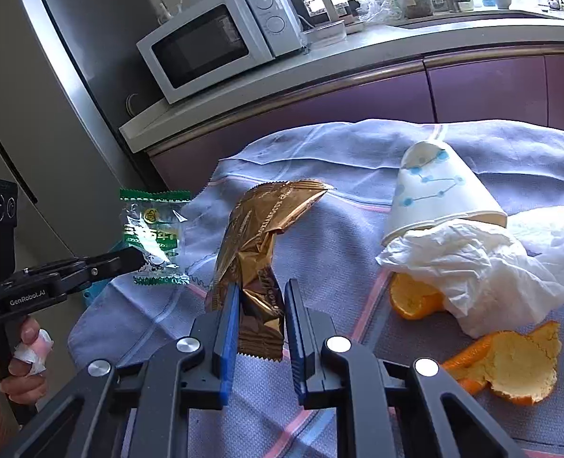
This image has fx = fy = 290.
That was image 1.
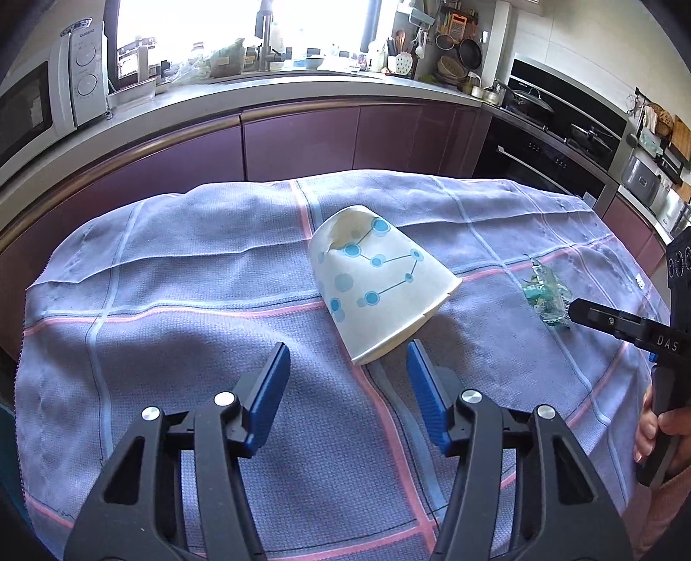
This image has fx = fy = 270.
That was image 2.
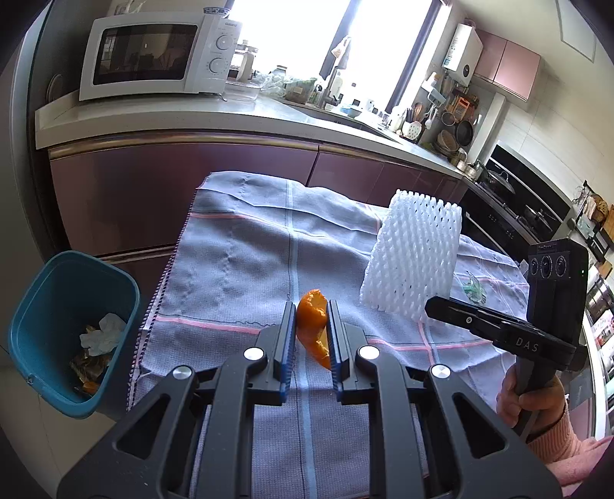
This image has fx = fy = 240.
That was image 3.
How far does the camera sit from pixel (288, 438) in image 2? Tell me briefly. About 0.108m.
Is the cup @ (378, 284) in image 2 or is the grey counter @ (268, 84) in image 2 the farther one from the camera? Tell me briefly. The grey counter, it's more distant.
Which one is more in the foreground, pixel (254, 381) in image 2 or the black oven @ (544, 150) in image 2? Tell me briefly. Pixel (254, 381) in image 2, I think.
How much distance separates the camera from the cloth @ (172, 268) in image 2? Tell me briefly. Its depth is about 0.163m.
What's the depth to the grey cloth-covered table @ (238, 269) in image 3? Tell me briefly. It's roughly 0.237m from the lens.
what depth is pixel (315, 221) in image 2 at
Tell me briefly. About 0.216m.
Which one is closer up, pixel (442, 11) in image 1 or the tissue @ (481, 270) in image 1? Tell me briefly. The tissue @ (481, 270) in image 1 is nearer the lens.
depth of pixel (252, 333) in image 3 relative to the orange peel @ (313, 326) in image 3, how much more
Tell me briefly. The gap is 0.061m.
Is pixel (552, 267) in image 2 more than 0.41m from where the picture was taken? no
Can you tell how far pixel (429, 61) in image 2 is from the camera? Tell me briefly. About 1.295m from the camera.
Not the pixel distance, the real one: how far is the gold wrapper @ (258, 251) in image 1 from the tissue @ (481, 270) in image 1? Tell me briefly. They're about 0.112m apart.
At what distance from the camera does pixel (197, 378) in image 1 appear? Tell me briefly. Its depth is about 0.068m.
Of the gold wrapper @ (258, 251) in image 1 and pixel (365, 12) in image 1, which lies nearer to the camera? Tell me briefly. The gold wrapper @ (258, 251) in image 1 is closer.
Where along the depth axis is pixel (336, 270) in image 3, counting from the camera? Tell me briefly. 0.285m, roughly.
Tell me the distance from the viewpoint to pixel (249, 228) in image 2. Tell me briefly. It's roughly 0.201m from the lens.
